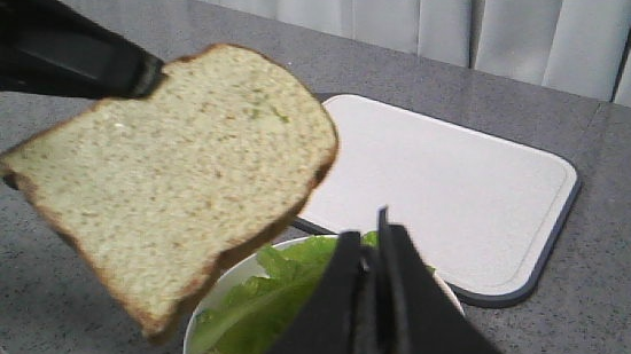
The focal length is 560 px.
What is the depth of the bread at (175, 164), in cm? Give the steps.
Actual size: about 12.9 cm
Edges: (79, 251), (282, 68)
Size in the image = sqrt((282 - 79)^2 + (251 - 68)^2) = 273 px
Depth = focal length * actual size / size in the image = 560 * 12.9 / 273 = 26.5 cm
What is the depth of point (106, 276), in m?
0.232
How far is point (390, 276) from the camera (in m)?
0.092
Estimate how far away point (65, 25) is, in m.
0.267
